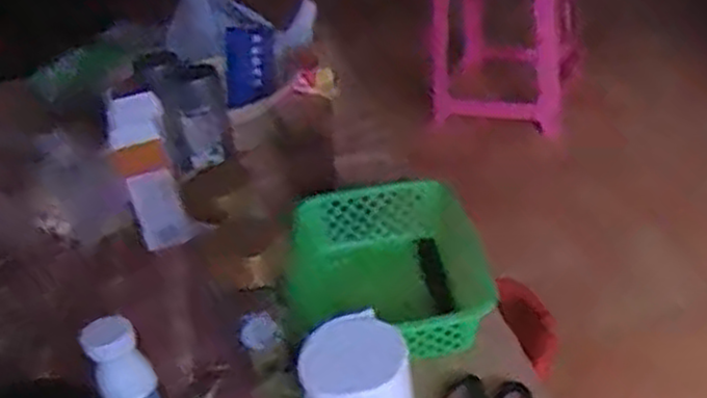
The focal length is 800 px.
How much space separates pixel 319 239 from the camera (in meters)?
0.895

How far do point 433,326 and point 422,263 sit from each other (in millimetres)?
202

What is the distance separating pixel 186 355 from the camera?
809 millimetres

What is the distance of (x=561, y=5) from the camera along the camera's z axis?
1861 mm

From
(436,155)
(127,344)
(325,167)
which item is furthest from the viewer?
(436,155)

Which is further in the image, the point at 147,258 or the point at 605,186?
the point at 605,186

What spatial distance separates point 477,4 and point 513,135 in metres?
0.375

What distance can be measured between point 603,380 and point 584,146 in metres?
0.947

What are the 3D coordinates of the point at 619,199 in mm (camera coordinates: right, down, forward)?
(677, -1, 1992)

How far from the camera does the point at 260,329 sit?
736 mm

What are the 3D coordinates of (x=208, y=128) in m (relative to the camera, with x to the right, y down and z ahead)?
(-0.165, -0.081, 0.953)

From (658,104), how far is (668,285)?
0.902 m

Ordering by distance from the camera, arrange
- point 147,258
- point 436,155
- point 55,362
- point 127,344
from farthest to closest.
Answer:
point 436,155
point 147,258
point 55,362
point 127,344

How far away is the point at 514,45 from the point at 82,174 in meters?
1.271

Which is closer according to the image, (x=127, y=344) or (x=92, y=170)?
(x=127, y=344)

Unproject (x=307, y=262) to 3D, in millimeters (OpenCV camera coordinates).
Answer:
(-50, 71, 902)

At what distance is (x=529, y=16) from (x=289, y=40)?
80.2 cm

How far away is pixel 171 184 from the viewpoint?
904 millimetres

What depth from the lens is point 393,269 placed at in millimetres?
919

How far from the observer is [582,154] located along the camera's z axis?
2.016m

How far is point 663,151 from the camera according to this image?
1.974m

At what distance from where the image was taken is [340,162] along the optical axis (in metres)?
1.119

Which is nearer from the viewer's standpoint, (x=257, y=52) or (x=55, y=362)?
(x=55, y=362)
